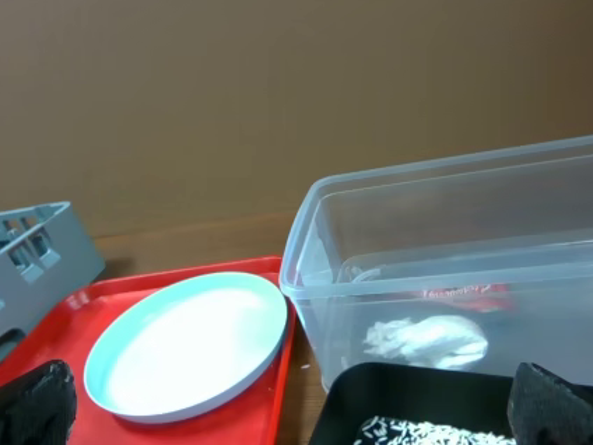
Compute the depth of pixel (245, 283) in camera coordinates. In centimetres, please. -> About 46.7 centimetres.
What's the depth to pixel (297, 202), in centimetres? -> About 64.6 centimetres.
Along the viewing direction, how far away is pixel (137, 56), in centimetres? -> About 58.6 centimetres.
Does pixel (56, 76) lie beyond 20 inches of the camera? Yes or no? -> Yes.
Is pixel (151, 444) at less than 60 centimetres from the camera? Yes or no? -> Yes.
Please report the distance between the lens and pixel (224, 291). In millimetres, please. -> About 473 millimetres.
